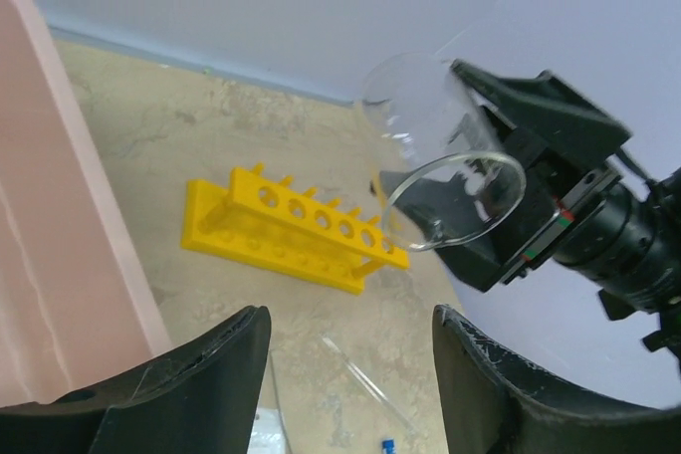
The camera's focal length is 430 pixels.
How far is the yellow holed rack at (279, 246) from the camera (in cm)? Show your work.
Actual span: about 24.6 cm
Opposite edges: (187, 197), (407, 255)
Apparent span = sqrt((407 - 187)^2 + (255 - 197)^2) = 228 px
Distance = focal length * actual span / apparent span = 430 * 24.6 / 228 = 46.4 cm
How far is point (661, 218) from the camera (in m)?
0.242
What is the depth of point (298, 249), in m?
0.491
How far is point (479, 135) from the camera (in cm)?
15.8
